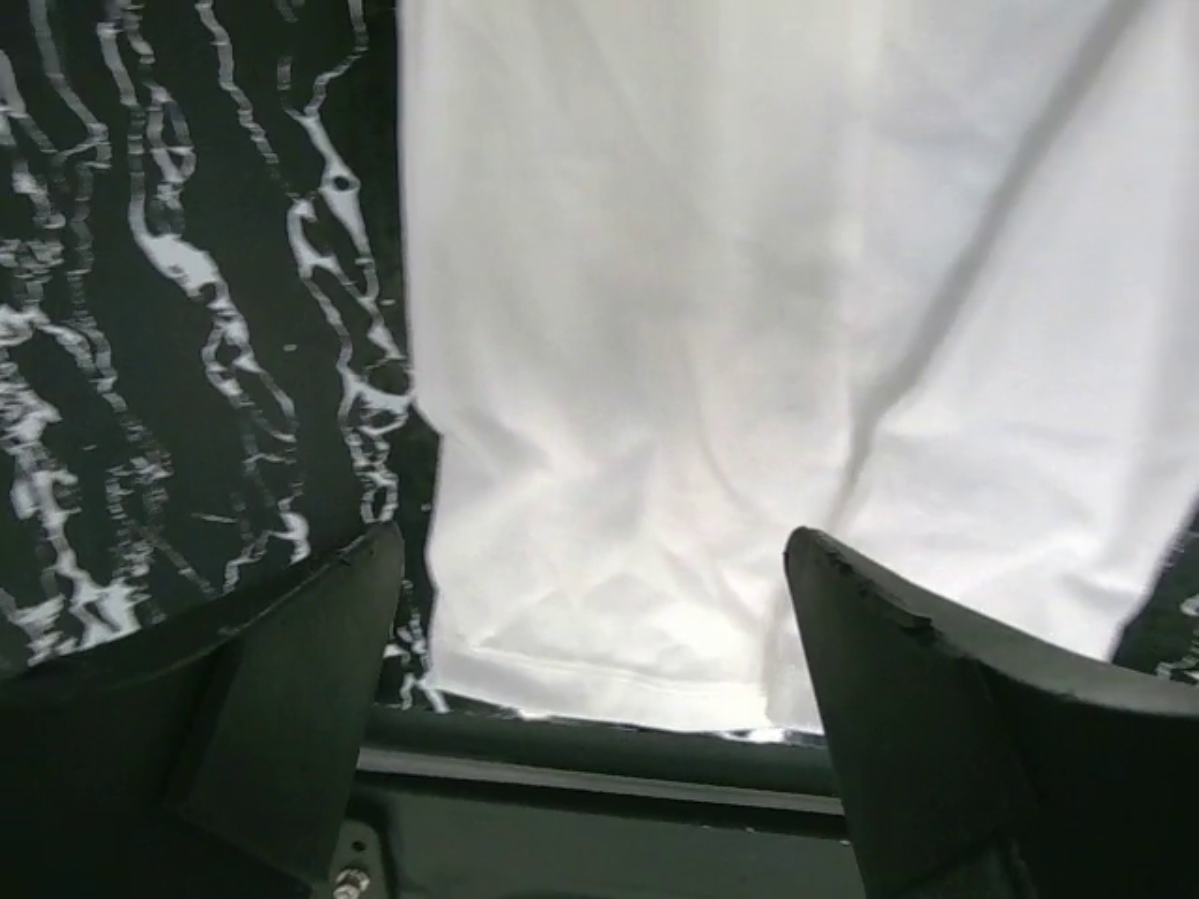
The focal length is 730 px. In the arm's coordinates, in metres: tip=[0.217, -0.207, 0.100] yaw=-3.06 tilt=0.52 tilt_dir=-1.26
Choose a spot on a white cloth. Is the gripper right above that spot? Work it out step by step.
White cloth: at (769, 266)
Going straight down, the gripper lands at: (634, 417)
Error right in the image: about 0.038 m
Error up in the image: about 0.048 m
Image right, in the arm's axes = (cos(yaw), sin(yaw)) = (cos(-3.06), sin(-3.06)) = (-0.997, -0.082)
Image up, in the arm's axes = (-sin(yaw), cos(yaw)) = (0.082, -0.997)
Move = error right * image right + error up * image up = 0.038 * (-0.997, -0.082) + 0.048 * (0.082, -0.997) = (-0.034, -0.051) m
Target = tip + move = (0.217, -0.207) + (-0.034, -0.051) = (0.183, -0.258) m
Length of the move = sqrt((-0.034)^2 + (-0.051)^2) = 0.061 m
Lined up (within 0.02 m)? 0.061 >= 0.02, so no
